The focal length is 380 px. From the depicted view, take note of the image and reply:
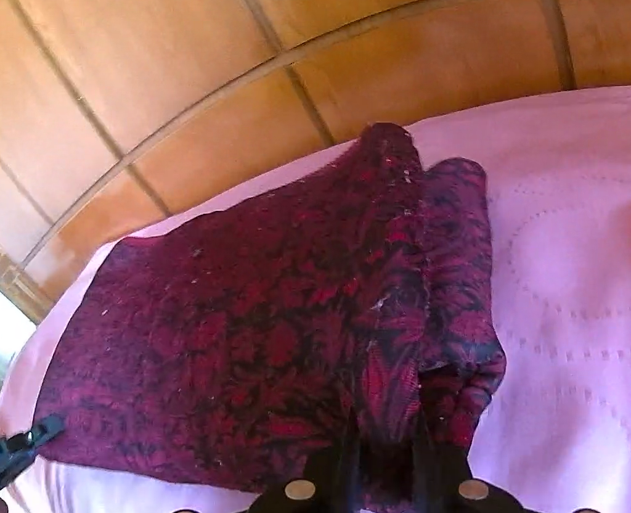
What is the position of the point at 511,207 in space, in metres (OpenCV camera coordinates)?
(0.150, -0.043, 0.268)

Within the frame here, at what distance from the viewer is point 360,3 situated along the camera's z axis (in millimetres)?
422

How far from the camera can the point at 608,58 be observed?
0.372m

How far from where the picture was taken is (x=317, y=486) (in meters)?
0.079

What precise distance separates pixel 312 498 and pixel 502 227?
243 mm

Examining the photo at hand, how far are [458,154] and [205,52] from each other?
391 mm

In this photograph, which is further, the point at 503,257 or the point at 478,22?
the point at 478,22

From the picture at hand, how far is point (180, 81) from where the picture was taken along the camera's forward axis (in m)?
0.531

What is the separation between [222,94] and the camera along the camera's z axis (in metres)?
0.547

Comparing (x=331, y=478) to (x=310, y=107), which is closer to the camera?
(x=331, y=478)

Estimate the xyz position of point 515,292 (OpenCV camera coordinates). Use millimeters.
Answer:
(122, 19, 211)

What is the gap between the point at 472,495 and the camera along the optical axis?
6.7cm

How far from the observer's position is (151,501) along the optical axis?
25.8cm

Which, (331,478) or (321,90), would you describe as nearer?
(331,478)

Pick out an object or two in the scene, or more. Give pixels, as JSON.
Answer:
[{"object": "garment", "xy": [257, 344]}]

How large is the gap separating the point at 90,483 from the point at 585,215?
0.547 metres

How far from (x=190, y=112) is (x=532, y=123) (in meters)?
0.496

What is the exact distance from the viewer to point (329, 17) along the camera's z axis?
44.3cm
